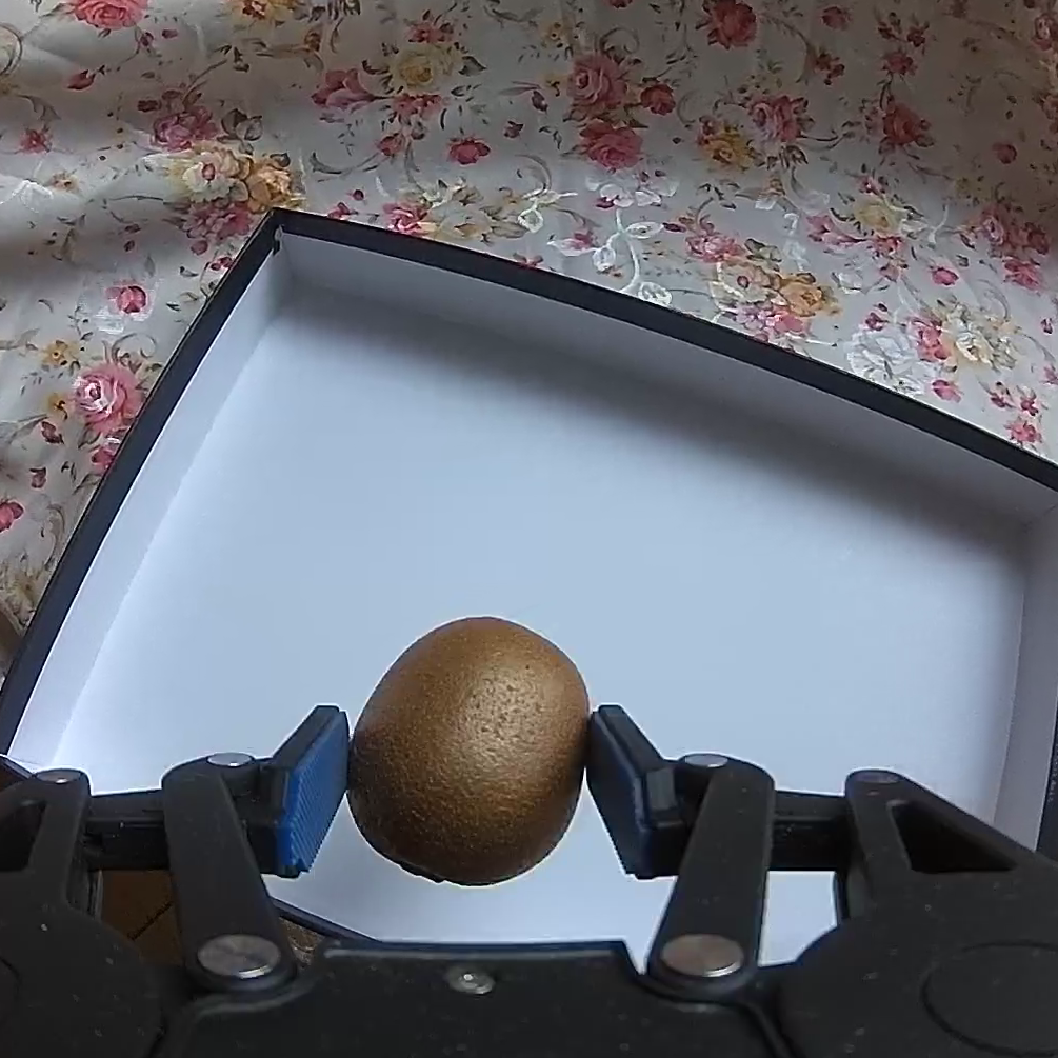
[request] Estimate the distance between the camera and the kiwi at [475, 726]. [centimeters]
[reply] Approximately 12.9 centimeters.
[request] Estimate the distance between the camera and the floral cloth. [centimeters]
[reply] Approximately 31.5 centimeters.
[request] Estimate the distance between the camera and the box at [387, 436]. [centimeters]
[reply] Approximately 27.2 centimeters.
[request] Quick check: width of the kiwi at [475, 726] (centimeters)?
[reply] 4.1 centimeters or so.
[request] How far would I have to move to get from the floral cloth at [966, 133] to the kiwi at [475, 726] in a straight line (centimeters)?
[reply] Just about 40.4 centimeters.
